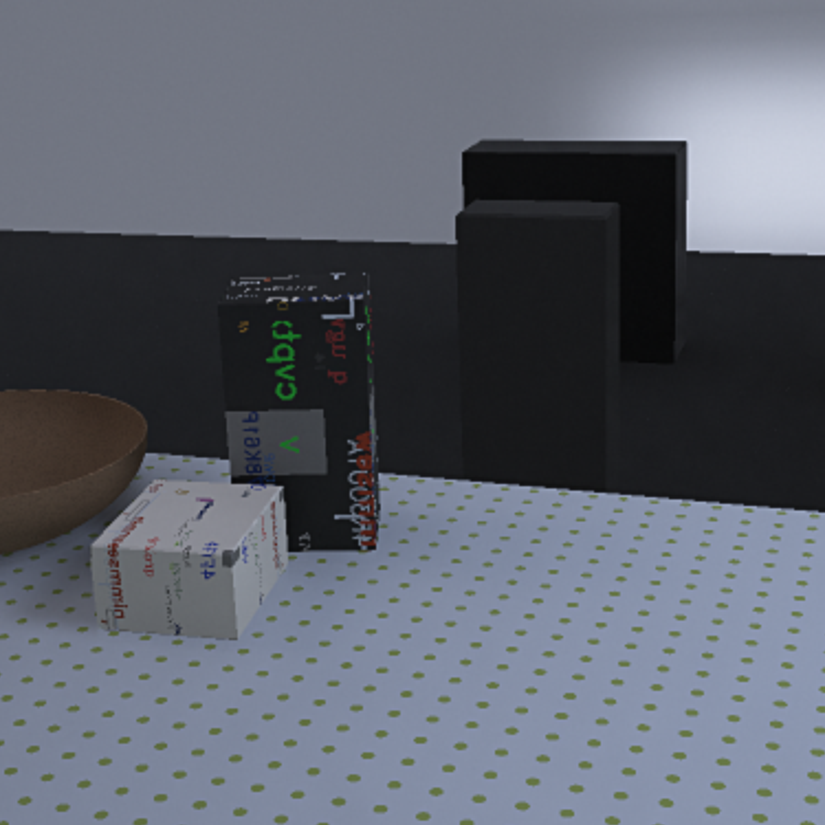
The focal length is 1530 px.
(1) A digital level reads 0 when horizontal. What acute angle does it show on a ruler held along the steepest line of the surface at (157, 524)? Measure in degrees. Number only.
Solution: 0
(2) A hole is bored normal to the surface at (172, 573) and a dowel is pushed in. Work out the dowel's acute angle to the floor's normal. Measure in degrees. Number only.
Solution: 90
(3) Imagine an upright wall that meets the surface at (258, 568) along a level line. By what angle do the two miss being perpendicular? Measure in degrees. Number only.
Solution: 90
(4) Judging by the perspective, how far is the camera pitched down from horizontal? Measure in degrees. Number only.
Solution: 19
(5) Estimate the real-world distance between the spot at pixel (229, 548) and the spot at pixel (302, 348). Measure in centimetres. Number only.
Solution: 10
